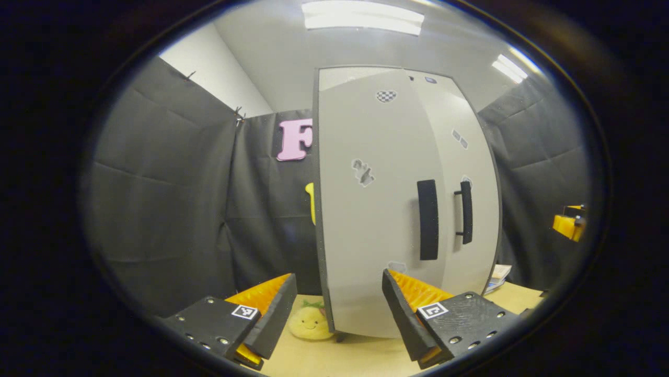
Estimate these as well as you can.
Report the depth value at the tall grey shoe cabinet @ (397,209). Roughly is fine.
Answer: 29 centimetres.
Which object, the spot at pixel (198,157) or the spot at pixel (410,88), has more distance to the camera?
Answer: The spot at pixel (198,157).
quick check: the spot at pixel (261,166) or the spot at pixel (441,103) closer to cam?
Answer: The spot at pixel (441,103).
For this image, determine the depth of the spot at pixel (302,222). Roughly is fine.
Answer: 104 centimetres.
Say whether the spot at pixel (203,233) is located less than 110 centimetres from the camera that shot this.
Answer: Yes.
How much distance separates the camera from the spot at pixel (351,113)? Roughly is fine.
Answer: 37 centimetres.
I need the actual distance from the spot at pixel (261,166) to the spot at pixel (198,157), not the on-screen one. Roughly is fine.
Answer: 46 centimetres.
